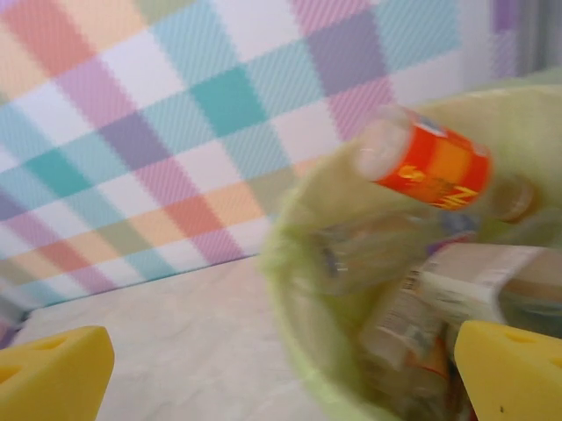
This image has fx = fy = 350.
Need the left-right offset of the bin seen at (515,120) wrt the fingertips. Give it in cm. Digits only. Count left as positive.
-18.5
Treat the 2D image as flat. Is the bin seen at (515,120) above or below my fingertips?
above
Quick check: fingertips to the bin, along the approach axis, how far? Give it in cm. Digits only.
20.5
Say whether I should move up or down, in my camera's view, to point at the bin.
up
